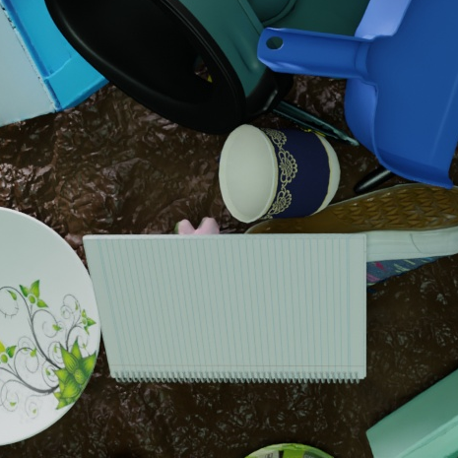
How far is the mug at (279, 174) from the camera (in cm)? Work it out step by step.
Edges: (218, 174), (340, 174)
True size ≈ 11.3 cm
Size in the image = 340 - 218 = 122 px
Focal length ≈ 900 px
Distance from the camera = focal length * true size / size in the image = 900 * 11.3 / 122 = 83.4 cm
